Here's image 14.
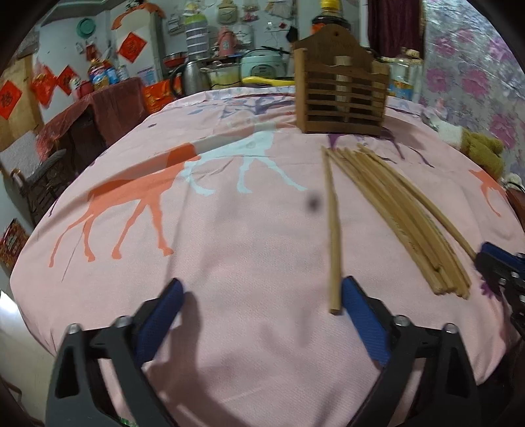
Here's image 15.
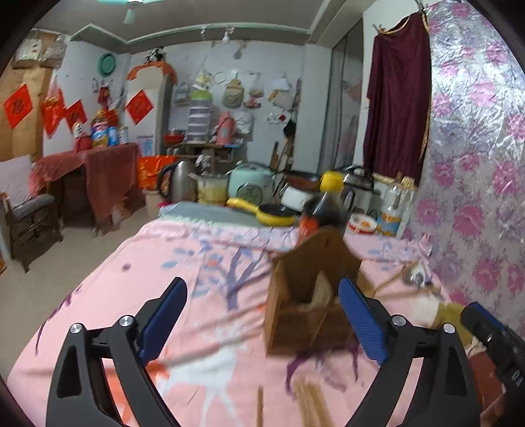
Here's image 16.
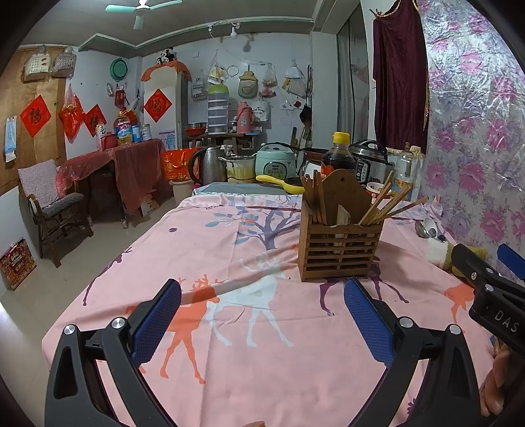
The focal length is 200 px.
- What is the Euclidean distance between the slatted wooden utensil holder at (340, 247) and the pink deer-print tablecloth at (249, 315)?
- 7.5 inches
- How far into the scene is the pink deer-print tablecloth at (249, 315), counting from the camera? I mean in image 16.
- 11.4 inches
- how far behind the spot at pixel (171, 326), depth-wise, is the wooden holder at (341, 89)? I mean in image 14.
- 5.2 inches
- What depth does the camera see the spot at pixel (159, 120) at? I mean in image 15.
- 74.4 inches
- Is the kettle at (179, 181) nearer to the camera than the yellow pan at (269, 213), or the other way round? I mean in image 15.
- the yellow pan
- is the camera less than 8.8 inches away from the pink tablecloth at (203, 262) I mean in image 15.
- no
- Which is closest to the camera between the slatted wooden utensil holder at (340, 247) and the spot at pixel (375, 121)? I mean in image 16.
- the slatted wooden utensil holder at (340, 247)
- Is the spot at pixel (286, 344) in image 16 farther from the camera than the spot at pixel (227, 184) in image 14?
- yes
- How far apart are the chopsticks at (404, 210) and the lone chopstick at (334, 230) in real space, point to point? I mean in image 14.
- 3.2 inches
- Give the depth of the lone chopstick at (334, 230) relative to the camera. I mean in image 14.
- 5.7 inches
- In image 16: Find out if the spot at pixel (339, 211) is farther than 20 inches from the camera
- no
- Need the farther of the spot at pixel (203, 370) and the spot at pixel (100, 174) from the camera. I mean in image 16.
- the spot at pixel (100, 174)
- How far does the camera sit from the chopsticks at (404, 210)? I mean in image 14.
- 6.1 inches
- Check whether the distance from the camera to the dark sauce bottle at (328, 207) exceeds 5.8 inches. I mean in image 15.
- yes
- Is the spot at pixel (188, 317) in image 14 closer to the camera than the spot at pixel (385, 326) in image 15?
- no
